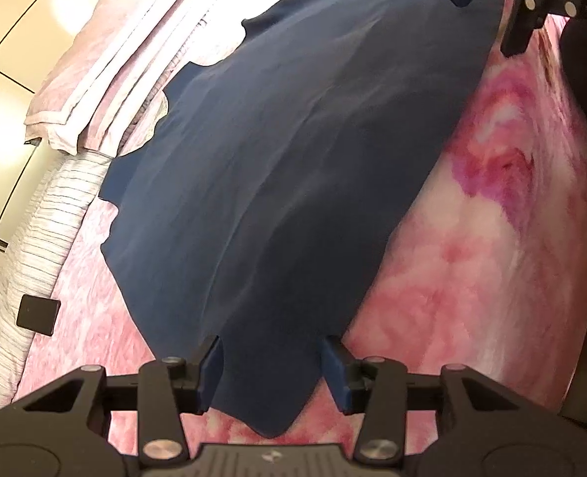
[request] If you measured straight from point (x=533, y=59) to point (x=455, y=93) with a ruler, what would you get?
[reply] 61 millimeters
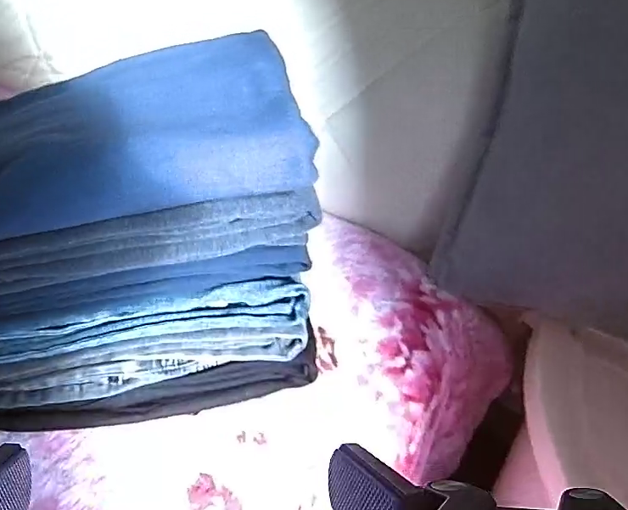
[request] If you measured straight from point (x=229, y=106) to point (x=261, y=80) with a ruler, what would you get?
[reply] 46 millimeters
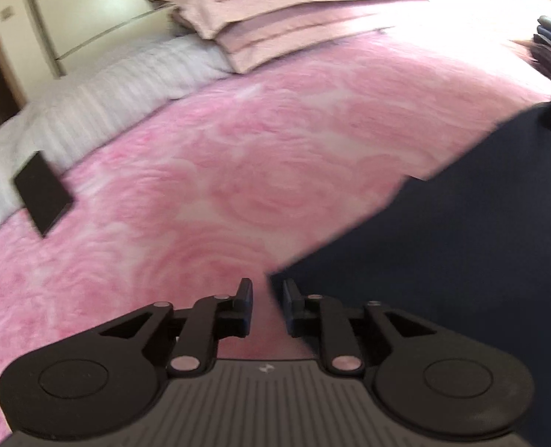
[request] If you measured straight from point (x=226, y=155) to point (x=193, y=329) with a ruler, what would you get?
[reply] 235 millimeters
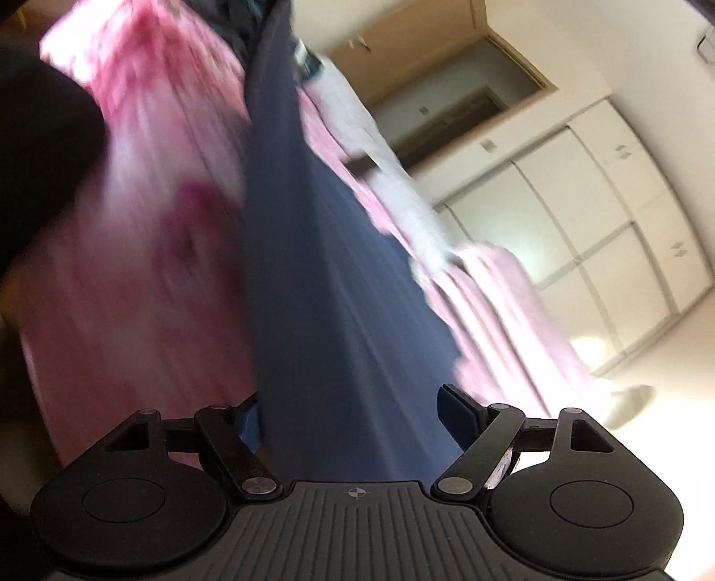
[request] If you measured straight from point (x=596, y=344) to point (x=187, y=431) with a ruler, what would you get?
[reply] 2305 millimeters
